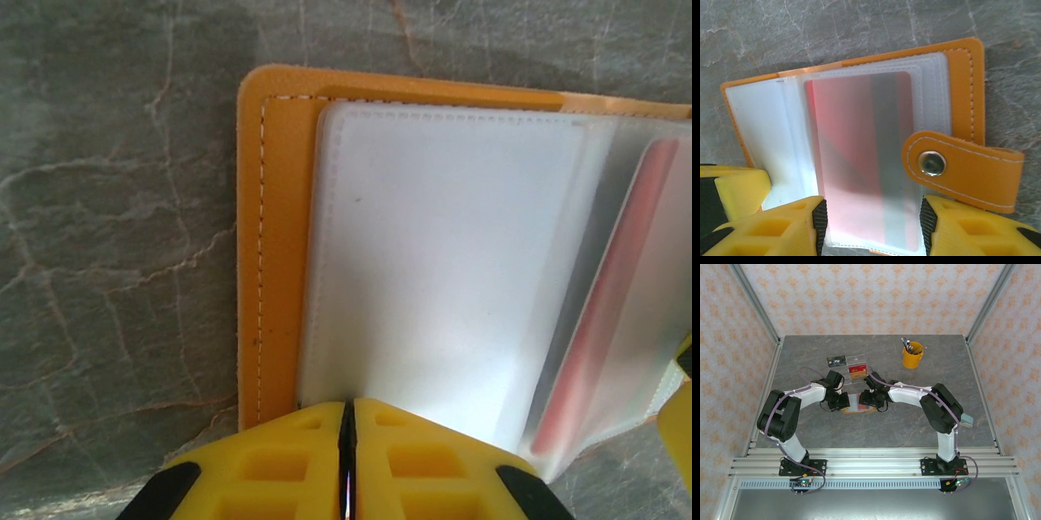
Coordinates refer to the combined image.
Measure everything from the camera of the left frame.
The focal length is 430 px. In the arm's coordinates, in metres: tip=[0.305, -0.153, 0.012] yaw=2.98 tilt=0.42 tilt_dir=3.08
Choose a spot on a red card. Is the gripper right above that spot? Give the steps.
Red card: at (606, 314)
Going straight down, the gripper lands at: (338, 406)
Gap right in the picture ≈ 0.070 m
Gap up in the picture ≈ 0.011 m
Picture right, in the arm's axes = (cos(yaw), sin(yaw)) = (cos(2.98), sin(2.98)) = (-0.987, 0.161)
Picture up, in the arm's axes = (-sin(yaw), cos(yaw)) = (-0.161, -0.987)
Move = gap right · picture right + gap up · picture up = 0.070 · (-0.987, 0.161) + 0.011 · (-0.161, -0.987) = (-0.071, 0.000) m
Goal = tip + move = (0.305, -0.153) + (-0.071, 0.000) = (0.234, -0.153) m
Length of the move = √((-0.071)² + 0.000²) = 0.071 m
Lined up (within 0.02 m)? 0.071 ≥ 0.02, so no
